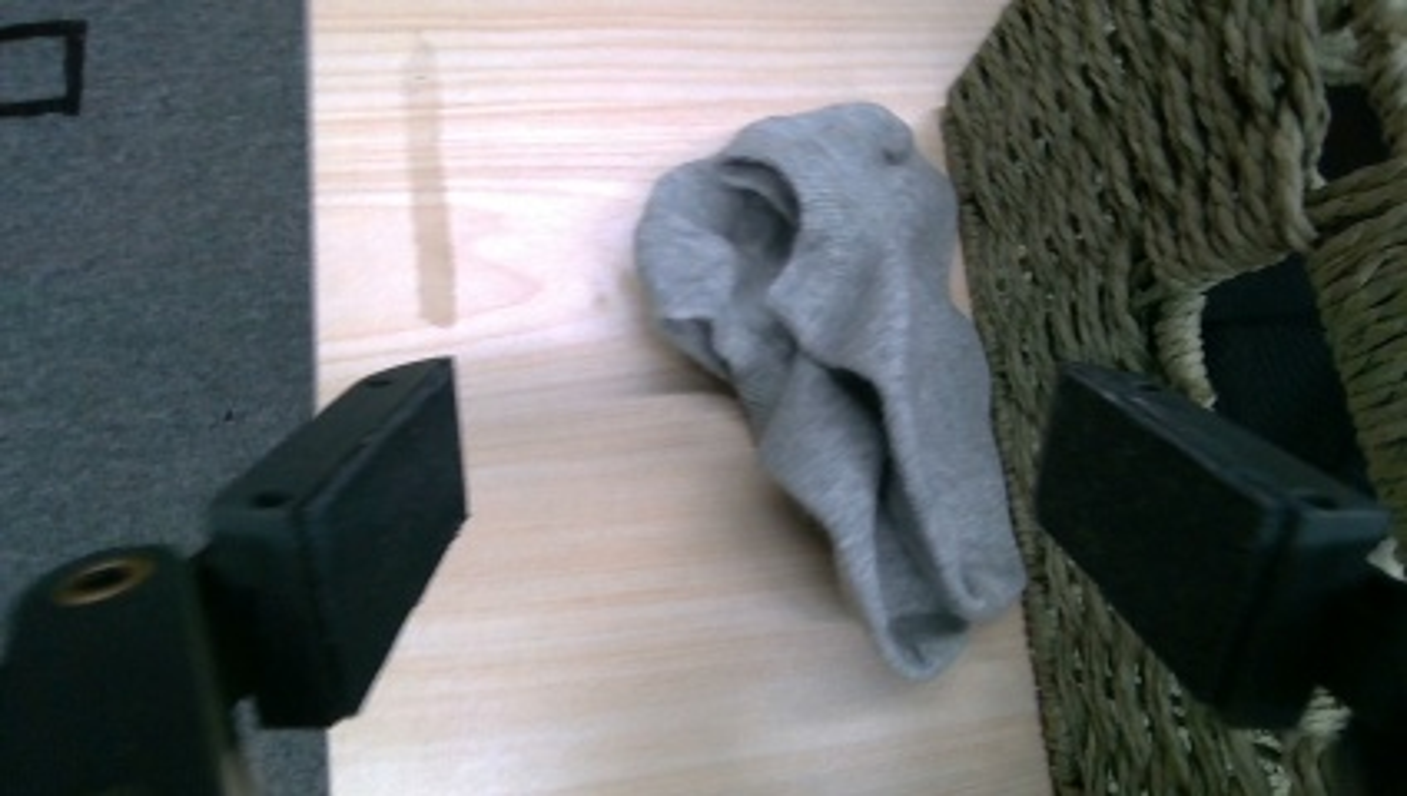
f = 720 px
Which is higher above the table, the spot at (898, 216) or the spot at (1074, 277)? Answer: The spot at (1074, 277).
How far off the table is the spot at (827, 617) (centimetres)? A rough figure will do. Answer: Approximately 0 cm.
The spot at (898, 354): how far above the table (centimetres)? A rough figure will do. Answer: Approximately 4 cm.
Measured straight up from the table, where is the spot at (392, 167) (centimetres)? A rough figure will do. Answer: Approximately 0 cm.
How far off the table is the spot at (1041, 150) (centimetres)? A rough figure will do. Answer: Approximately 4 cm.
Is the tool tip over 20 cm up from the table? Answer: No.
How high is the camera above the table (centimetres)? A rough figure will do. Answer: Approximately 20 cm.
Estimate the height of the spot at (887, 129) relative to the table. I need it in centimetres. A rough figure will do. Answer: Approximately 2 cm.
